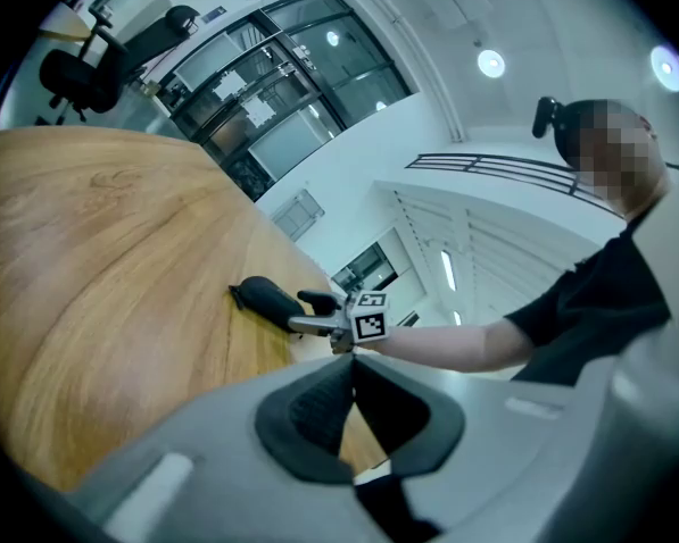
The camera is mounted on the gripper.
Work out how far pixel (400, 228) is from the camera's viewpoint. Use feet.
12.7
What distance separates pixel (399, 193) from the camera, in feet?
10.6
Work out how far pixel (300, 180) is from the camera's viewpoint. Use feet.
9.4
